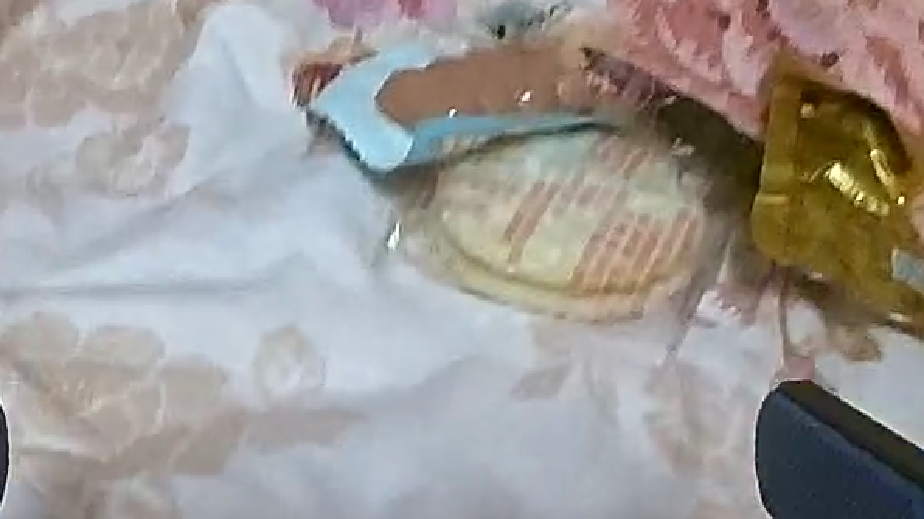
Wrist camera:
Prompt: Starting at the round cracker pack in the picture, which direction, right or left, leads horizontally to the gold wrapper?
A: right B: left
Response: A

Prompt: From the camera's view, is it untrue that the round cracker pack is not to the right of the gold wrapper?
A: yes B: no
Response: B

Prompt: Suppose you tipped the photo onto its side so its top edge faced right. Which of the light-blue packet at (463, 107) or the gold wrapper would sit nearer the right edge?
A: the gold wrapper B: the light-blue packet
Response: B

